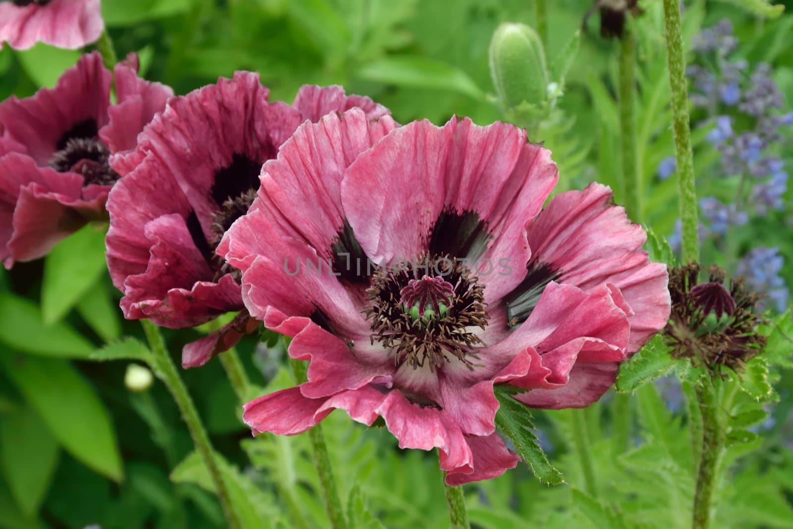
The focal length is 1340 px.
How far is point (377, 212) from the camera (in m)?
0.369
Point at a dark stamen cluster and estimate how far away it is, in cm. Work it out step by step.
Location: (435, 326)
Opposite edges: (367, 298), (486, 325)
Apparent size = √((486 − 367)² + (325 − 298)²) = 122 px
True size ≈ 3.4 cm
Depth = focal length × true size / apparent size = 1340 × 3.4 / 122 = 37.3 cm
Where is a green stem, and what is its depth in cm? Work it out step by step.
Location: (629, 124)
Opposite edges: (626, 28), (635, 221)
Apparent size = √((635 − 626)² + (221 − 28)²) = 193 px
True size ≈ 7.3 cm
Depth = focal length × true size / apparent size = 1340 × 7.3 / 193 = 50.7 cm
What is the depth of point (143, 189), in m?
0.368
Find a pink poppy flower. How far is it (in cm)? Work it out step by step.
Location: (439, 281)
Opposite edges: (220, 243), (664, 322)
Apparent size = √((664 − 220)² + (322 − 243)²) = 451 px
True size ≈ 12.1 cm
Depth = focal length × true size / apparent size = 1340 × 12.1 / 451 = 36.0 cm
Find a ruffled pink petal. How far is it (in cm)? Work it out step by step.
Location: (450, 186)
Opposite edges: (343, 195), (554, 182)
Apparent size = √((554 − 343)² + (195 − 182)²) = 211 px
True size ≈ 5.8 cm
Depth = focal length × true size / apparent size = 1340 × 5.8 / 211 = 36.8 cm
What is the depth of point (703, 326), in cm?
38.5
